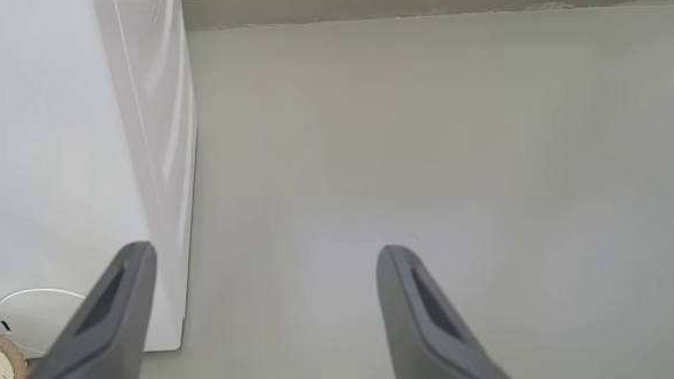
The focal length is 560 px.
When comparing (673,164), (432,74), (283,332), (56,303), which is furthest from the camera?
(432,74)

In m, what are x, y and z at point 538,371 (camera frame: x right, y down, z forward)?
(0.181, 0.165, 0.554)

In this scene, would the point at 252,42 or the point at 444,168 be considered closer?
the point at 444,168

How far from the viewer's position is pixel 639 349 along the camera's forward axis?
579 mm

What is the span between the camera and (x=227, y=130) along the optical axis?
2.624ft

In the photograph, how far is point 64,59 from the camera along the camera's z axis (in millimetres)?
303

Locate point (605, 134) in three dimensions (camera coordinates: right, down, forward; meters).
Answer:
(0.358, -0.076, 0.823)

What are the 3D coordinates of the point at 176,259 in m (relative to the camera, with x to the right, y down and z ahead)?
(-0.148, 0.065, 0.509)

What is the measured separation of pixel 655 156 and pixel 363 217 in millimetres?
395

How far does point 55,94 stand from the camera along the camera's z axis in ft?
1.04

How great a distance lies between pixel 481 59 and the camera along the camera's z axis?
96.1cm

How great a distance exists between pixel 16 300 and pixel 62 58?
243mm

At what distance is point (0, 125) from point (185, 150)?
1.015 ft

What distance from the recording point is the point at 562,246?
26.34 inches

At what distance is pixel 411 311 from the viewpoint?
8.8 cm

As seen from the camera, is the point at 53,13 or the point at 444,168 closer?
the point at 53,13

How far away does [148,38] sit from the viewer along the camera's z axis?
427mm

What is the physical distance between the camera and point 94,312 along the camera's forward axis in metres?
0.08

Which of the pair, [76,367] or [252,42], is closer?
[76,367]

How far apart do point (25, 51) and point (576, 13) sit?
1037 mm

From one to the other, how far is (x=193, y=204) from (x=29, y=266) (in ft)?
0.93

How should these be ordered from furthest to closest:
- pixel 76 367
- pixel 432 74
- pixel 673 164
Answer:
pixel 432 74, pixel 673 164, pixel 76 367

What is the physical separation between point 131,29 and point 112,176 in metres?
0.10
